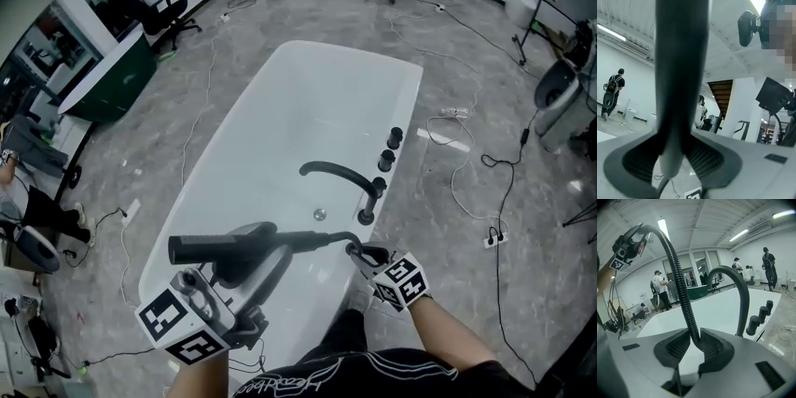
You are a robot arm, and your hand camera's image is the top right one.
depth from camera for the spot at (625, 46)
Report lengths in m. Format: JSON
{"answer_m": 2.41}
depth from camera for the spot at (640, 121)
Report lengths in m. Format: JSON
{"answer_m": 3.43}
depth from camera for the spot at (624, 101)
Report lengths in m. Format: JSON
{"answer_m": 3.08}
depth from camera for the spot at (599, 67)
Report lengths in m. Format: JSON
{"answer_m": 2.23}
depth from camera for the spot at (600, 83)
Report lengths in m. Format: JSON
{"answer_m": 2.35}
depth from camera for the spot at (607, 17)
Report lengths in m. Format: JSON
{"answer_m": 1.21}
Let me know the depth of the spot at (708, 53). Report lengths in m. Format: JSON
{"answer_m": 2.53}
